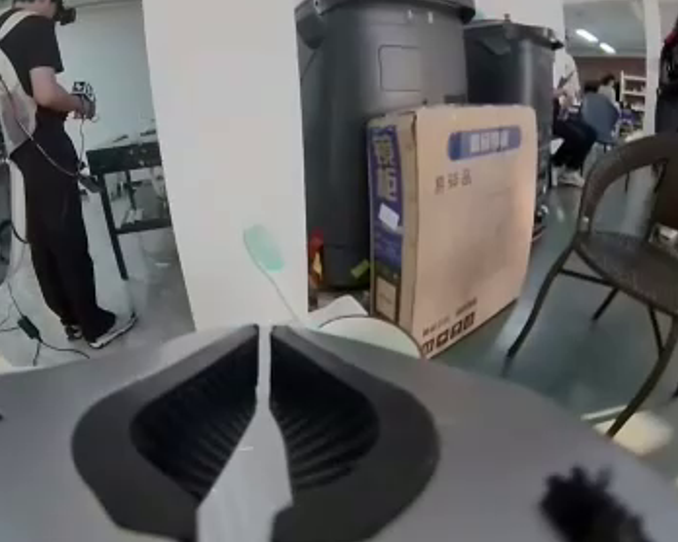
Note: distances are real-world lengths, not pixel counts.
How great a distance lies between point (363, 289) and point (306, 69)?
724 millimetres

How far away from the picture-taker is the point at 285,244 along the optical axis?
552mm

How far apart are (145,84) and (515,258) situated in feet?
13.01

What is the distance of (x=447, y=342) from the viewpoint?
0.96 metres

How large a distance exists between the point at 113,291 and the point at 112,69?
2.94m

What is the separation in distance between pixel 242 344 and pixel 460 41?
42.51 inches

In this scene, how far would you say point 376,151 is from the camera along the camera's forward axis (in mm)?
671

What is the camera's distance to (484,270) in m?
0.93

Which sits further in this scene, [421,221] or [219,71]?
[421,221]

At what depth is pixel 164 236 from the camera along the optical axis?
6.893 ft

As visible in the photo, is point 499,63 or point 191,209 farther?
point 499,63

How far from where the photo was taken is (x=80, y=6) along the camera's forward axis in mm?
1634

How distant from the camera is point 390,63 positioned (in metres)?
0.66

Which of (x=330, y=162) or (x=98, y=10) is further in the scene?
(x=98, y=10)

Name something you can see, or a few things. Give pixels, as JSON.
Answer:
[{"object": "toothbrush", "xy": [265, 252]}]

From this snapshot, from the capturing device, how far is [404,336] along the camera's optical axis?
0.22 meters

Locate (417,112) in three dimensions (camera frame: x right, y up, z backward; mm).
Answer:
(177, 314, -554)

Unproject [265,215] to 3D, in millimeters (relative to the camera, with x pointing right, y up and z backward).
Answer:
(-126, 94, -499)
